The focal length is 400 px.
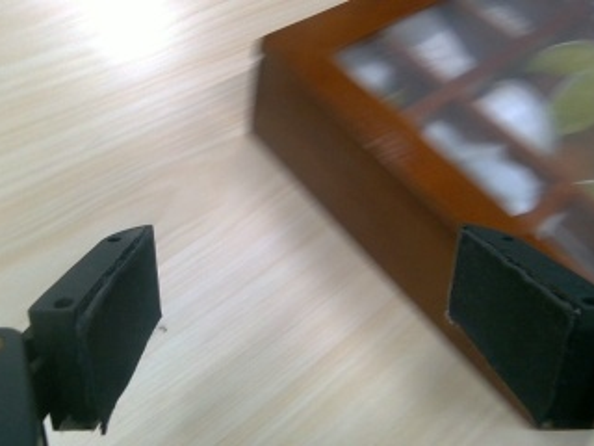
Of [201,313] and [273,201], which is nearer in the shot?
[201,313]

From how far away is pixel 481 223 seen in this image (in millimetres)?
152

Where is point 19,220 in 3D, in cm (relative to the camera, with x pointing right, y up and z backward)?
(-12.9, 0.1, -17.6)

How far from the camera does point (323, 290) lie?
191 millimetres

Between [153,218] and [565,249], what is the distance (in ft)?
0.582

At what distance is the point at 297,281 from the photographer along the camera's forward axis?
19.1 centimetres

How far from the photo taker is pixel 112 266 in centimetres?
7.6

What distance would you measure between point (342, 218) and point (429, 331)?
6.6 centimetres

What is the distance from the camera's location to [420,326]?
0.629ft

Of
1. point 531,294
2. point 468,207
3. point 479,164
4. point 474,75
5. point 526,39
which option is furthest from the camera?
point 526,39

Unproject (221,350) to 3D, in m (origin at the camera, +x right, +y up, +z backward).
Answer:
(-0.032, -0.054, -0.168)

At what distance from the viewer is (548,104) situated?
0.207 meters

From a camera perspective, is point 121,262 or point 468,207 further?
point 468,207

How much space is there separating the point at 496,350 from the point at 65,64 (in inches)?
9.99

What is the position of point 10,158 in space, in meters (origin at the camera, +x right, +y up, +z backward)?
(-0.143, 0.032, -0.189)

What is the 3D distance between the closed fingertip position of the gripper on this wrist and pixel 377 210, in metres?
0.075

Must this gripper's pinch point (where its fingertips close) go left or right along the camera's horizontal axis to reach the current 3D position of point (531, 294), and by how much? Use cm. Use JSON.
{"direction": "right", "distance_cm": 4.1}

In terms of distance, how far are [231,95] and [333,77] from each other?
0.085 meters

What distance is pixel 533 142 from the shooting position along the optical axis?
19.2cm

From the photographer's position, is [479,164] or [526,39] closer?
[479,164]

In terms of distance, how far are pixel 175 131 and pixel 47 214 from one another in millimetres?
78

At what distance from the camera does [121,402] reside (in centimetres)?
15.1

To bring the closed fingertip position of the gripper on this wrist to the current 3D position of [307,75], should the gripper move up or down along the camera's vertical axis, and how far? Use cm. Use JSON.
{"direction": "up", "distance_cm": 7.1}

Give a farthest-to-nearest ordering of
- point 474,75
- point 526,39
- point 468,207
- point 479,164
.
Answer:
point 526,39
point 474,75
point 479,164
point 468,207

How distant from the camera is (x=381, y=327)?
0.616 feet

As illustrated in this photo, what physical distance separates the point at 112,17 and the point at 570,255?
0.281m

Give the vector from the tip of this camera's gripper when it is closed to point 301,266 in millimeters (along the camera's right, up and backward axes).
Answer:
(1, -13, -81)
